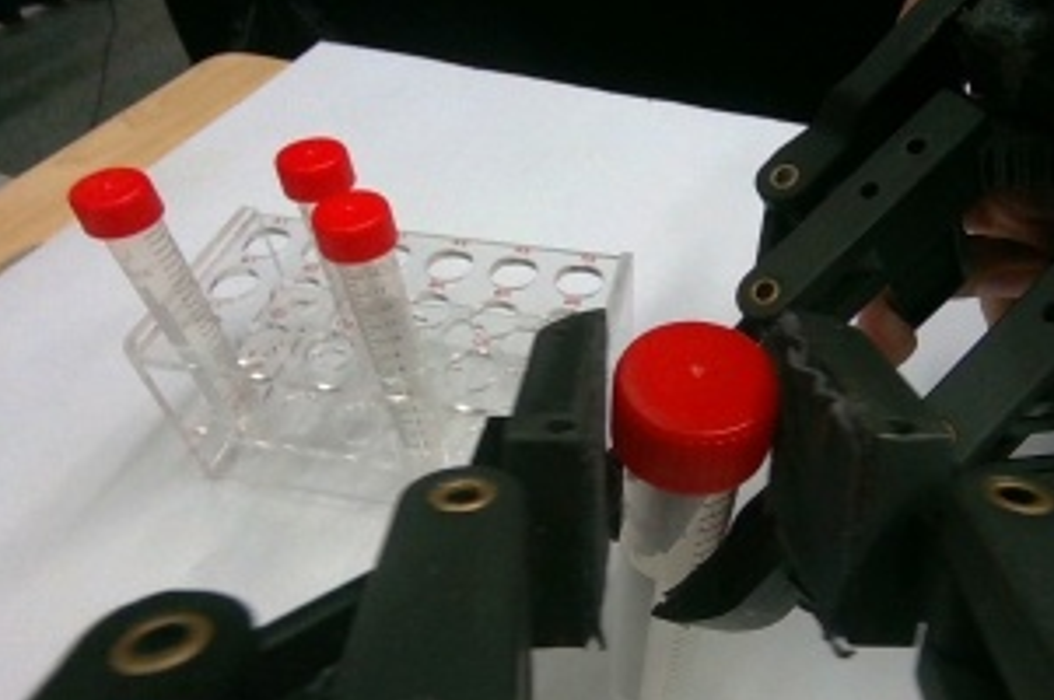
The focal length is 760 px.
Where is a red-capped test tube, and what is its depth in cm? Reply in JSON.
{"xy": [113, 201], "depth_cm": 20.6}
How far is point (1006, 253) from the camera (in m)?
0.157
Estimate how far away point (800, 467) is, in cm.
8.3
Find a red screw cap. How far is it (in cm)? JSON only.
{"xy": [691, 376], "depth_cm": 8.6}
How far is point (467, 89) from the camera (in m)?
0.503
